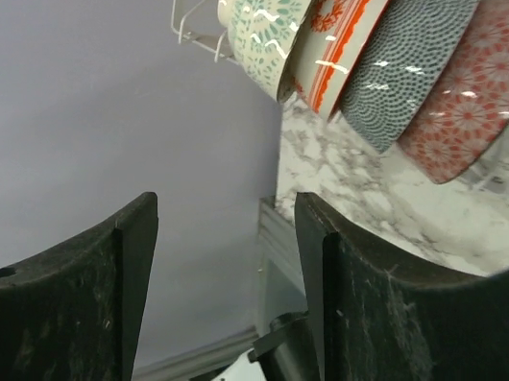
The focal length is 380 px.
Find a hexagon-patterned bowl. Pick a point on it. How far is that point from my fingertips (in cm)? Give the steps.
Where the fingertips would meet: at (226, 198), depth: about 14.9 cm
Hexagon-patterned bowl: at (420, 30), depth: about 17.9 cm
Ahead = object depth - fingertip depth = 17.9 - 14.9 = 3.0 cm
Right of the fingertips: about 9.1 cm
Down from the fingertips: about -7.7 cm
Distance = sqrt(ahead^2 + right^2 + down^2) = sqrt(3.0^2 + 9.1^2 + (-7.7)^2) = 12.3 cm
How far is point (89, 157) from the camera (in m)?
0.514
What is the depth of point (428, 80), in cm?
17.9
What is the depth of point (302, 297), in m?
0.579
